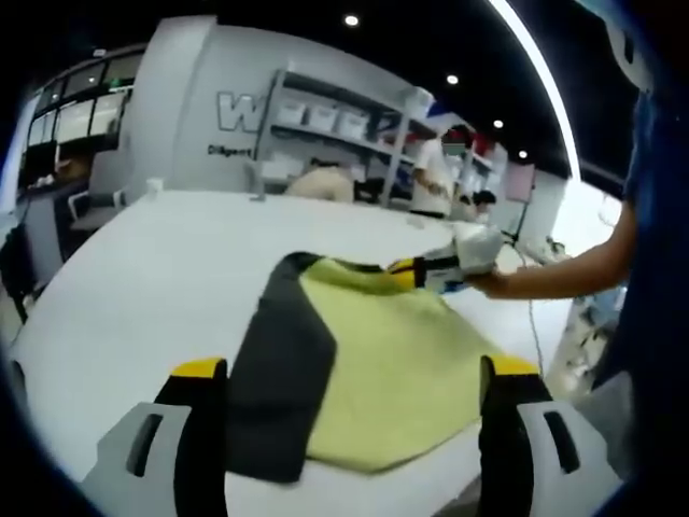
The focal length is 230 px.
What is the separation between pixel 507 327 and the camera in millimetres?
428

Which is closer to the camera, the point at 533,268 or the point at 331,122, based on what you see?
the point at 533,268

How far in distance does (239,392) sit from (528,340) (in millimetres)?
571

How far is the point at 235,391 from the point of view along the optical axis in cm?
18.3

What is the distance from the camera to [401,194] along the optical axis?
315.3 cm

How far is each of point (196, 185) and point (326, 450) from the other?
2.80 metres

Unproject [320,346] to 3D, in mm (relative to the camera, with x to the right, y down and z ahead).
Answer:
(-38, 111, 277)

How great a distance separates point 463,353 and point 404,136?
2693 millimetres

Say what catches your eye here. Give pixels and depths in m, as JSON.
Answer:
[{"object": "table", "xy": [163, 268], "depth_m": 0.317}]

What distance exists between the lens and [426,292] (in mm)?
478

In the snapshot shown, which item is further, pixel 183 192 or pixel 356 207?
pixel 356 207

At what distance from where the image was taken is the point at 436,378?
26.3 cm

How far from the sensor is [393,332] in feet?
1.12

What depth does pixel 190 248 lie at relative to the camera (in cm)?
41.0

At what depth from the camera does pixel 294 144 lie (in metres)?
2.47

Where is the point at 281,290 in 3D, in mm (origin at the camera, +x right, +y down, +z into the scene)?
(-111, 50, 361)

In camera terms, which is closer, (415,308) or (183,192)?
(415,308)

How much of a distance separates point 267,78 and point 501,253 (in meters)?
2.93
